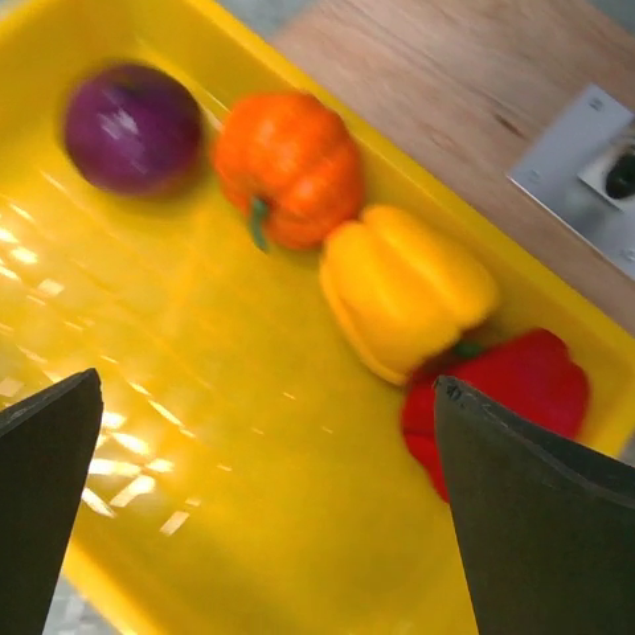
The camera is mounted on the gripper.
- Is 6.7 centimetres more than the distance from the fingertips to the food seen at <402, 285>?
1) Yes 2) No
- 2) No
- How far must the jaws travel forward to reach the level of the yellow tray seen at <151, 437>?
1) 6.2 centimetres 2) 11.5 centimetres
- 1) 6.2 centimetres
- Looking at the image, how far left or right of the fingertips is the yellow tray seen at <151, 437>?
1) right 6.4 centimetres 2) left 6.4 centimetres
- 2) left 6.4 centimetres
